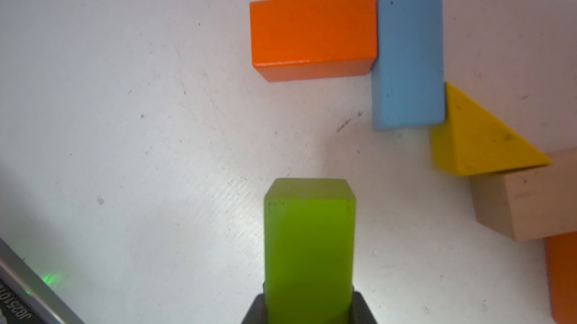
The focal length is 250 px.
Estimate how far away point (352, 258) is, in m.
0.079
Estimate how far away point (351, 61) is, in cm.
12.0
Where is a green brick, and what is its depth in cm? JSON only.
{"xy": [309, 207], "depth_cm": 7.6}
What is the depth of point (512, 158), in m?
0.114
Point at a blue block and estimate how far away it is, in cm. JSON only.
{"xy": [408, 70], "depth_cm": 11.6}
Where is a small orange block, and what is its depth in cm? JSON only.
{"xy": [314, 34], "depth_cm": 11.9}
